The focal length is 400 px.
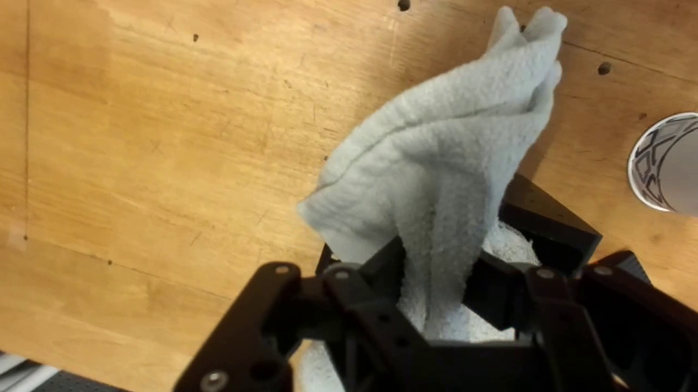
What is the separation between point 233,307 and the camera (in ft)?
0.35

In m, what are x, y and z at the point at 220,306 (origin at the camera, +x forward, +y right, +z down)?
(0.397, -0.129, 0.108)

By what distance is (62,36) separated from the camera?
33.6cm

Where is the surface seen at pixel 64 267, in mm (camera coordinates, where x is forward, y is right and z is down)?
(401, -287, 69)

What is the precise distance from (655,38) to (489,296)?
0.905ft

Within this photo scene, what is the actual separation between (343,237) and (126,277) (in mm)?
322

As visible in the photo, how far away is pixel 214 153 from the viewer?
35.2cm

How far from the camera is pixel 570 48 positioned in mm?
301

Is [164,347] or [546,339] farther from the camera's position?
[164,347]

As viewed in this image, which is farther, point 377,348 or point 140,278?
point 140,278

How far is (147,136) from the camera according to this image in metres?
0.35

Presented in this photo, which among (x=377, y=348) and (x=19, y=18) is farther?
(x=19, y=18)

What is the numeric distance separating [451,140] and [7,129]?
1.365 ft

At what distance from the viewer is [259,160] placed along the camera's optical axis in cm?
35.0

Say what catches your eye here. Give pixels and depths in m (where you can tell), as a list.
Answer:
- cloth [452, 147]: 0.140 m
- box [566, 234]
- bench [164, 164]: 0.359 m

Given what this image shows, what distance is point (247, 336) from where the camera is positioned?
95 mm

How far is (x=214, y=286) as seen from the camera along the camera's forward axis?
391 mm

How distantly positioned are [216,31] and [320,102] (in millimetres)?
100
